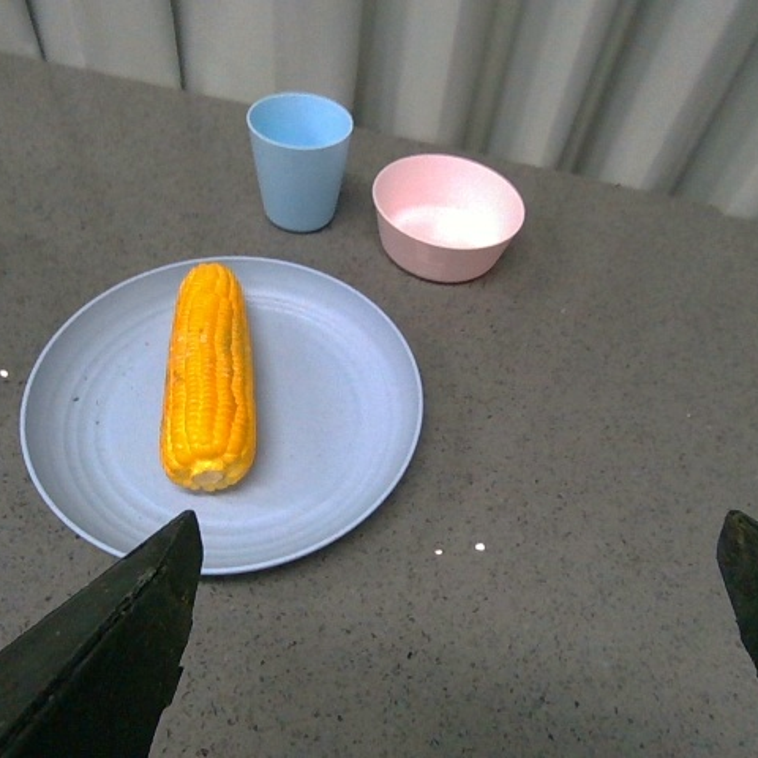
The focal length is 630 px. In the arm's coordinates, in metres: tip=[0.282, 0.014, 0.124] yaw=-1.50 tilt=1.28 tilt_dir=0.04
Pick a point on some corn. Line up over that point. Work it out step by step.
Corn: at (209, 419)
Spot straight below the gripper: below the picture
Offset right in the picture ~ -0.086 m
Offset up in the picture ~ 0.156 m
Picture right, in the arm's axes = (cos(yaw), sin(yaw)) = (cos(-1.50), sin(-1.50)) = (0.071, -0.997)
Picture up, in the arm's axes = (-sin(yaw), cos(yaw)) = (0.997, 0.071)
Move = offset right * picture right + offset up * picture up = -0.086 * (0.071, -0.997) + 0.156 * (0.997, 0.071) = (0.149, 0.097) m
Goal = tip + move = (0.282, 0.014) + (0.149, 0.097) = (0.431, 0.111) m
Length of the move = sqrt(0.149**2 + 0.097**2) = 0.178 m
Lined up before the move (within 0.02 m)? 0.178 >= 0.02, so no
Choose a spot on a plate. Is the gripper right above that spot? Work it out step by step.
Plate: at (338, 378)
Spot straight below the gripper: below the picture
Offset right in the picture ~ -0.023 m
Offset up in the picture ~ 0.230 m
Picture right, in the arm's axes = (cos(yaw), sin(yaw)) = (cos(-1.50), sin(-1.50)) = (0.071, -0.997)
Picture up, in the arm's axes = (-sin(yaw), cos(yaw)) = (0.997, 0.071)
Move = offset right * picture right + offset up * picture up = -0.023 * (0.071, -0.997) + 0.230 * (0.997, 0.071) = (0.228, 0.039) m
Goal = tip + move = (0.282, 0.014) + (0.228, 0.039) = (0.510, 0.053) m
Length of the move = sqrt(0.228**2 + 0.039**2) = 0.231 m
Lined up (within 0.02 m)? 0.231 >= 0.02, so no
